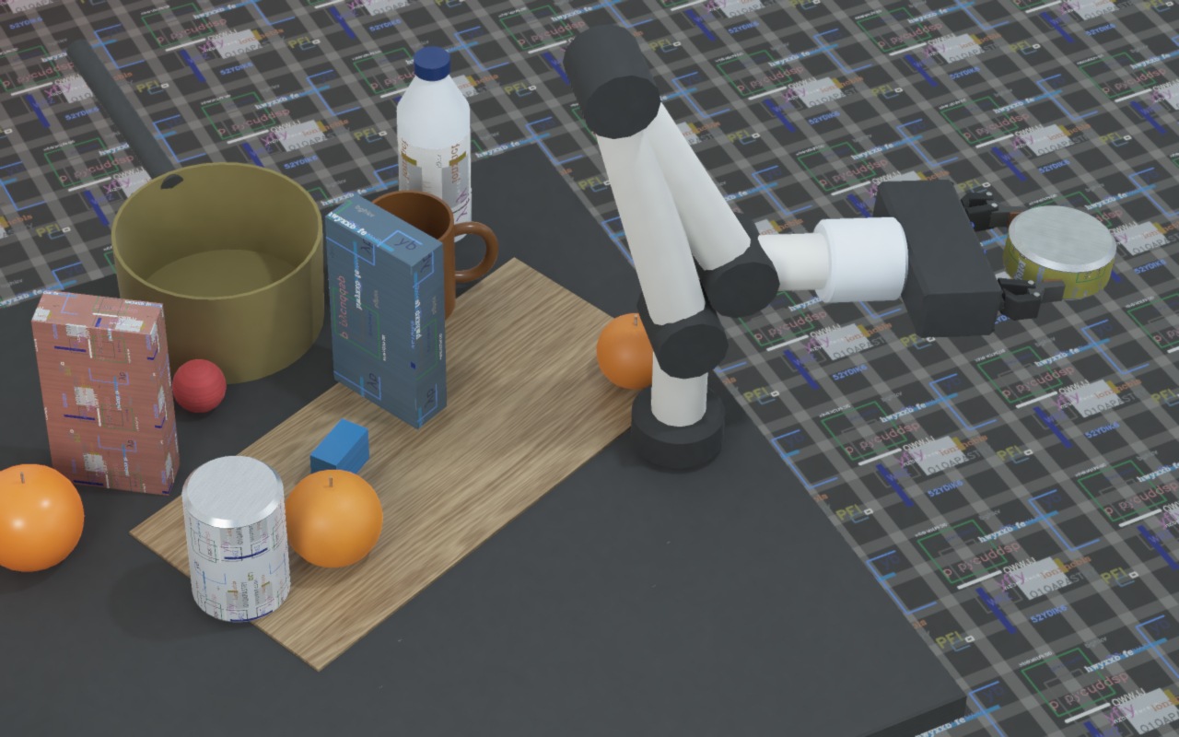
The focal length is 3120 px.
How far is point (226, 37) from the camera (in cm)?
432.5
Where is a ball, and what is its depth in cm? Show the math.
Pixel: (199, 386)
Endpoints: (172, 386), (225, 386)
Size in the image = 225 - 172 = 53 px
True size ≈ 4.1 cm
Distance = focal length * true size / size in the image = 3120 * 4.1 / 53 = 241.4 cm
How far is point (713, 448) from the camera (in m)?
2.461
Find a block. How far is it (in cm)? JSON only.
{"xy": [342, 449], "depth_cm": 242.8}
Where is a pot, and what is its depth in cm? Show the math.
Pixel: (215, 249)
Endpoints: (114, 221), (293, 181)
Size in the image = sqrt((293 - 114)^2 + (221 - 181)^2) = 183 px
True size ≈ 15.1 cm
Distance = focal length * true size / size in the image = 3120 * 15.1 / 183 = 257.4 cm
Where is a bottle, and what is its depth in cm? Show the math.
Pixel: (436, 134)
Endpoints: (431, 46), (435, 194)
Size in the image = sqrt((435 - 431)^2 + (194 - 46)^2) = 148 px
True size ≈ 13.0 cm
Distance = focal length * true size / size in the image = 3120 * 13.0 / 148 = 274.1 cm
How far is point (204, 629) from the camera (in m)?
2.337
